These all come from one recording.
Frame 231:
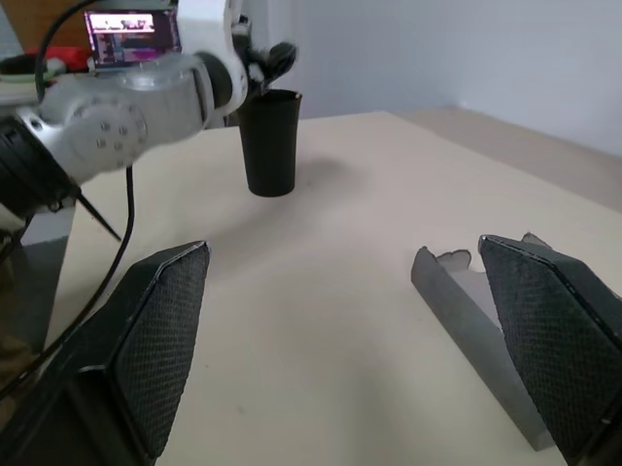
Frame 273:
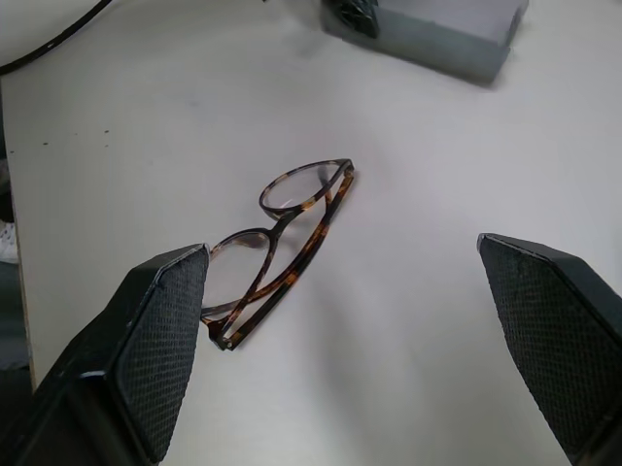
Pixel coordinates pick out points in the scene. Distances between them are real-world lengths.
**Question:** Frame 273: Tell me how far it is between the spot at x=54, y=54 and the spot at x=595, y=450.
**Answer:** 0.380 m

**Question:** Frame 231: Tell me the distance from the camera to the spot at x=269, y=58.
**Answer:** 0.367 m

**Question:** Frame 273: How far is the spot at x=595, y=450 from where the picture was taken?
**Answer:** 0.061 m

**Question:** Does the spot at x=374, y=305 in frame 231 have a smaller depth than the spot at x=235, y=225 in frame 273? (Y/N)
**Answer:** N

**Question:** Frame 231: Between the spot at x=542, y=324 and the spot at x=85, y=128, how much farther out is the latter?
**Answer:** 0.165 m

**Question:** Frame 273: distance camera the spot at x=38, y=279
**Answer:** 0.196 m

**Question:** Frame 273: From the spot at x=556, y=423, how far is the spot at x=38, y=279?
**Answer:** 0.224 m

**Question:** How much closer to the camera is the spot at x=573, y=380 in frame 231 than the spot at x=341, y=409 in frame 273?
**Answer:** 0.097 m

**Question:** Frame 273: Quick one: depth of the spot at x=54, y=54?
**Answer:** 0.296 m

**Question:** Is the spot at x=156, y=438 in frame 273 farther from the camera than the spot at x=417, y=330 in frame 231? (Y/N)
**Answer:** N

